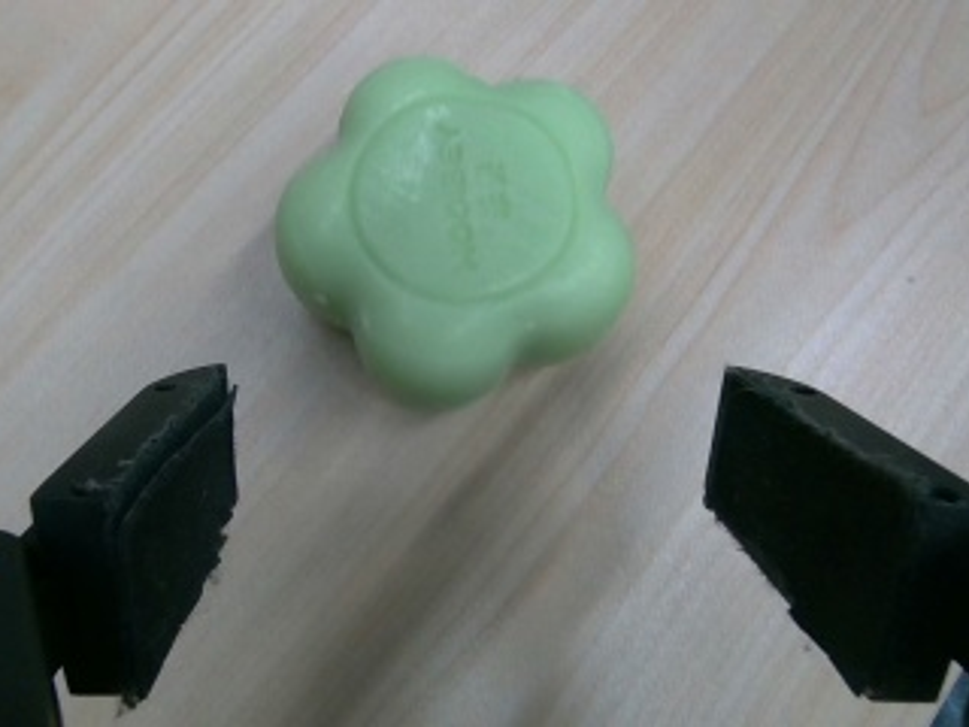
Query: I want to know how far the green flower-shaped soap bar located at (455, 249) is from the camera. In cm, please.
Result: around 10.9 centimeters
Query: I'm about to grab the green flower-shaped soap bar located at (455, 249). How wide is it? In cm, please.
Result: around 6.2 centimeters
